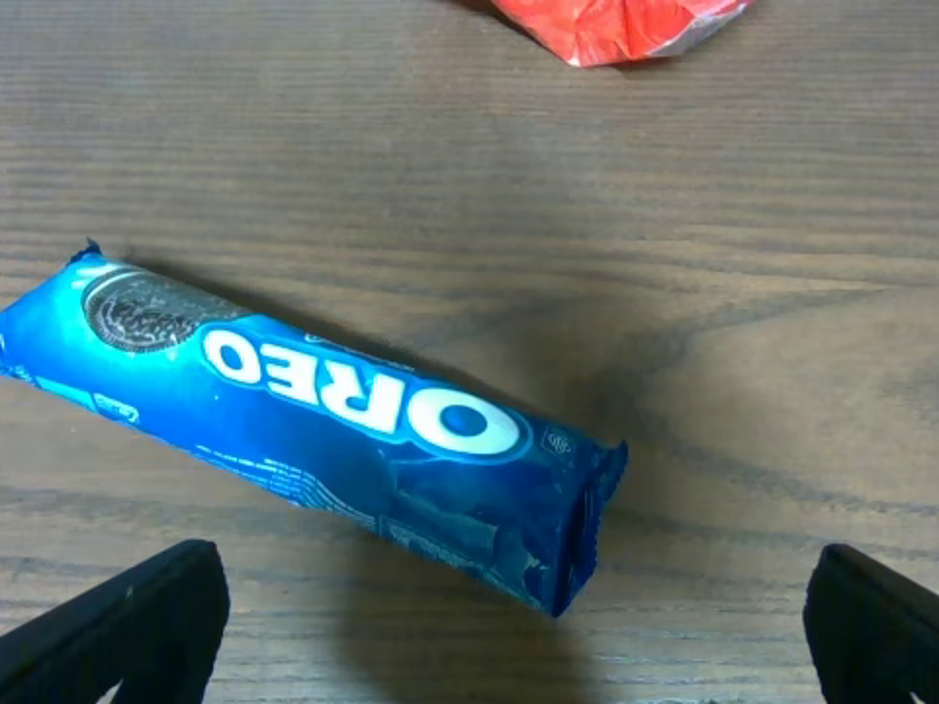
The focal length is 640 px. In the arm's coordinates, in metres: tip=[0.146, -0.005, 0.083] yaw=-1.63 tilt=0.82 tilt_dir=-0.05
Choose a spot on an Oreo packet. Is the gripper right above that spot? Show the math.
Oreo packet: at (470, 480)
Spot straight below the gripper: (509, 583)
Offset right in the image ~ -0.009 m
Offset up in the image ~ 0.024 m
Image right, in the arm's axes = (cos(yaw), sin(yaw)) = (cos(-1.63), sin(-1.63)) = (-0.059, -0.998)
Image up, in the arm's axes = (-sin(yaw), cos(yaw)) = (0.998, -0.059)
Move = offset right * image right + offset up * image up = -0.009 * (-0.059, -0.998) + 0.024 * (0.998, -0.059) = (0.024, 0.008) m
Target = tip + move = (0.146, -0.005) + (0.024, 0.008) = (0.170, 0.003) m
Distance to move = sqrt(0.024**2 + 0.008**2) = 0.025 m
Lined up (within 0.02 m)? 0.025 >= 0.02, so no
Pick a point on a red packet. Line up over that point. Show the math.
Red packet: at (621, 38)
Spot straight below the gripper: (509, 583)
Offset right in the image ~ 0.040 m
Offset up in the image ~ 0.191 m
Image right, in the arm's axes = (cos(yaw), sin(yaw)) = (cos(-1.63), sin(-1.63)) = (-0.059, -0.998)
Image up, in the arm's axes = (-sin(yaw), cos(yaw)) = (0.998, -0.059)
Move = offset right * image right + offset up * image up = 0.040 * (-0.059, -0.998) + 0.191 * (0.998, -0.059) = (0.188, -0.051) m
Target = tip + move = (0.146, -0.005) + (0.188, -0.051) = (0.334, -0.056) m
Distance to move = sqrt(0.188**2 + (-0.051)**2) = 0.195 m
Lined up to begin with (within 0.02 m)? 0.195 >= 0.02, so no
